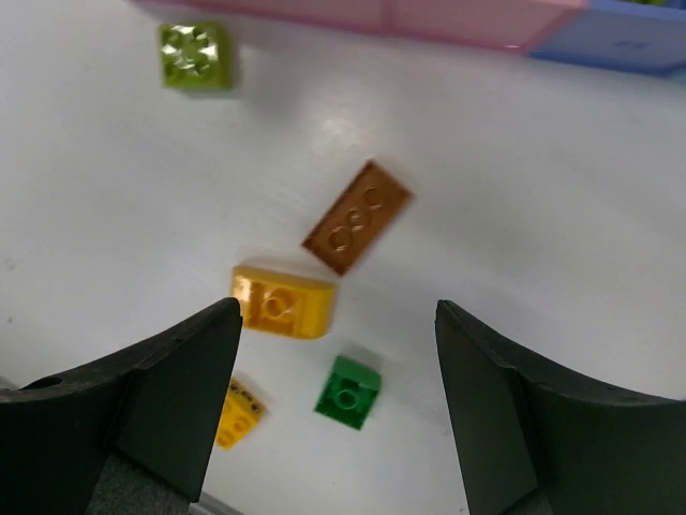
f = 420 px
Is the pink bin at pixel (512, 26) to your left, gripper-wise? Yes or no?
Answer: no
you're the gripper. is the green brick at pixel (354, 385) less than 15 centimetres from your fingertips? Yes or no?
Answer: yes
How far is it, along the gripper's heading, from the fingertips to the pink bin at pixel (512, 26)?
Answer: 114 millimetres
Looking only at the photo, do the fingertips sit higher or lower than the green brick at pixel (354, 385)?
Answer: higher
